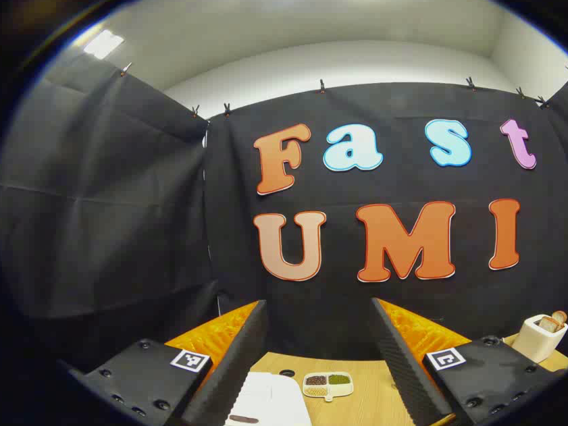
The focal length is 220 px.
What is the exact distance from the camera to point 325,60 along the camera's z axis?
52.10 inches

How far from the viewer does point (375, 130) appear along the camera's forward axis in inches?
30.03

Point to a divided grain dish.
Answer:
(328,384)

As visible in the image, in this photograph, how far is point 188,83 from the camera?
1741 mm

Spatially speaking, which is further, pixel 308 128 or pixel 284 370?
pixel 308 128

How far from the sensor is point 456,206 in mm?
572

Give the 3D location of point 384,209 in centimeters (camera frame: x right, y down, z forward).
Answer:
(35.2, -1.4, 69.9)

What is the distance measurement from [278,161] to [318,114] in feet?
1.039

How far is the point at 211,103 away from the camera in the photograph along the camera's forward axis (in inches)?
58.06

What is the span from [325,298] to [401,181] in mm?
576

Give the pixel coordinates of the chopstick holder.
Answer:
(539,336)

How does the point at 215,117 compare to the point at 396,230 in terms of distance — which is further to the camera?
the point at 215,117

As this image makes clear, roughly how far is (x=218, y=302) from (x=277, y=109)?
4.018 ft

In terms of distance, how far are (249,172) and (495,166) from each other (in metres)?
1.094

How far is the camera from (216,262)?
1082mm

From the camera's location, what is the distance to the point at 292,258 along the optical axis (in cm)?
85.9

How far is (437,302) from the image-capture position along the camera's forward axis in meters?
0.542

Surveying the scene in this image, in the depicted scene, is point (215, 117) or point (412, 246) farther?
point (215, 117)

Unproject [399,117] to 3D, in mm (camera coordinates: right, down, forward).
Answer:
(464, -461, 722)
